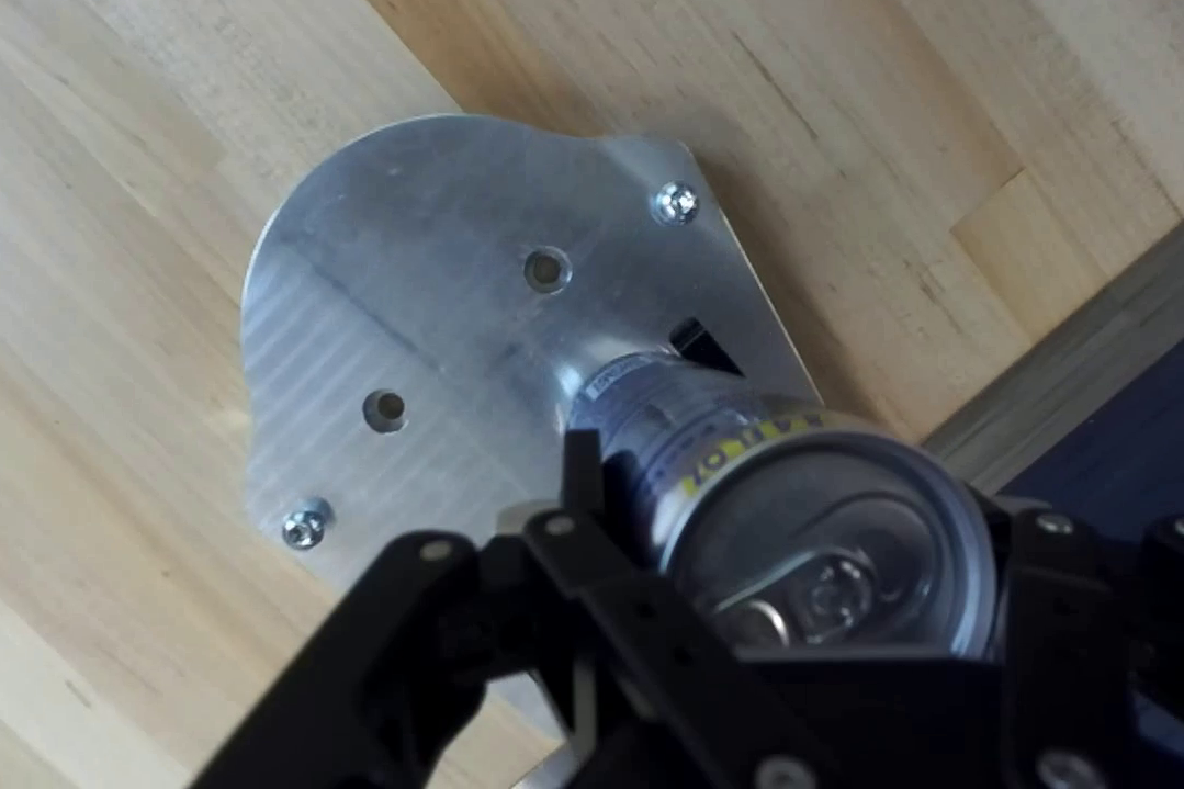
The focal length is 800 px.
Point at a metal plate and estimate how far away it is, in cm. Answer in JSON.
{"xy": [395, 307], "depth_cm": 25.8}
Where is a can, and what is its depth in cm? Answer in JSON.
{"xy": [810, 527], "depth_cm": 13.4}
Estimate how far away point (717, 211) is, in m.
0.263
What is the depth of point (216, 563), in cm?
28.9
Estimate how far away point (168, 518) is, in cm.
28.7
